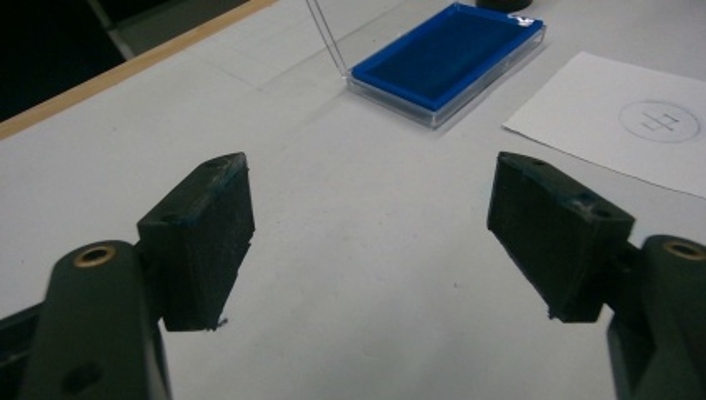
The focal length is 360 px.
Q1. Give the depth of the white paper sheet relative to the camera. Not visible? Then just say "can't see it".
A1. About 219 millimeters.

